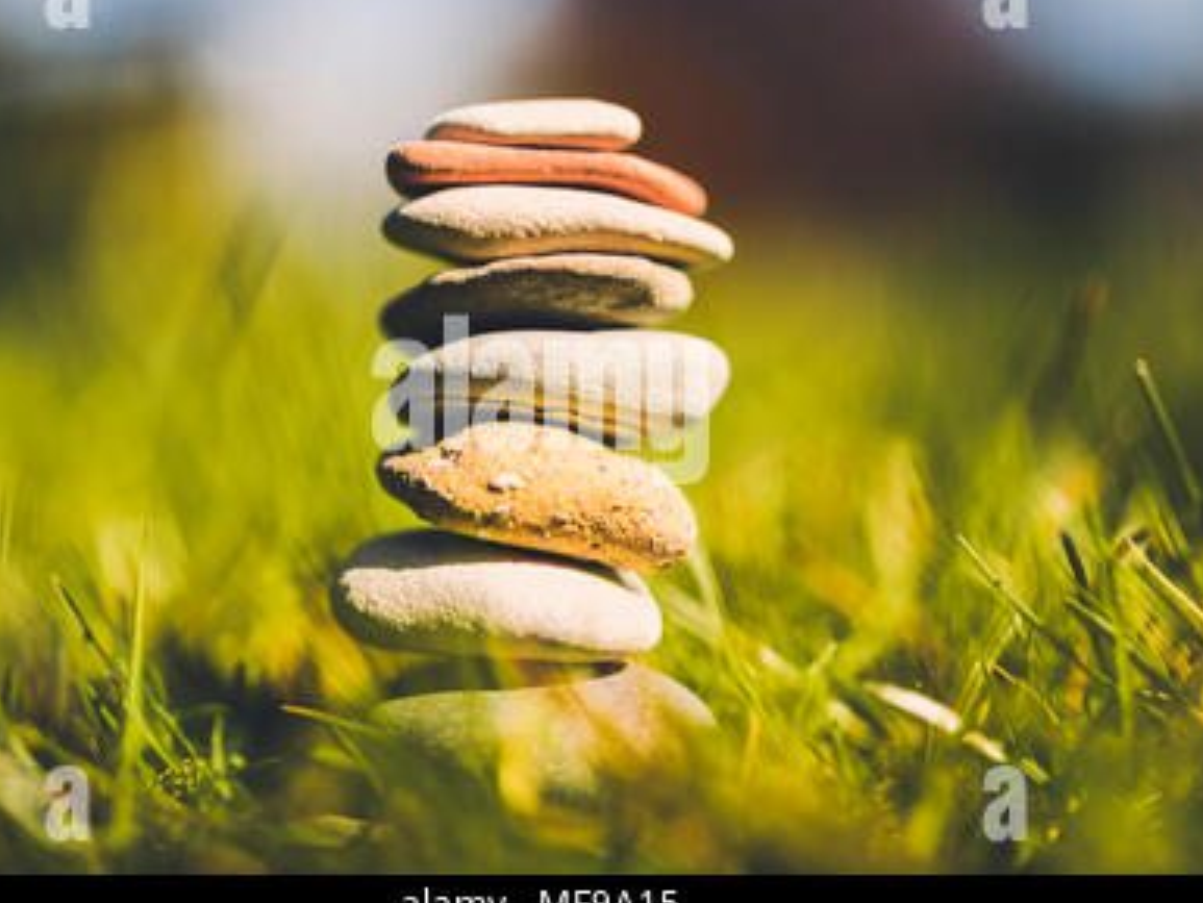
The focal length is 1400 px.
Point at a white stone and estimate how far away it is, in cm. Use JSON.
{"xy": [492, 601], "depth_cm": 23.8}
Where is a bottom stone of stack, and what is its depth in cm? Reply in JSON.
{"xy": [557, 732], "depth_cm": 23.5}
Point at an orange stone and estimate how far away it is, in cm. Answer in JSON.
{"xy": [542, 170], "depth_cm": 25.5}
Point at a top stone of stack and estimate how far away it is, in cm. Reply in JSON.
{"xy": [542, 123], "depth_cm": 25.3}
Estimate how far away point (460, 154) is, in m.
0.253
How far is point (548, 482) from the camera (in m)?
0.244
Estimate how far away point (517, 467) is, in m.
0.245
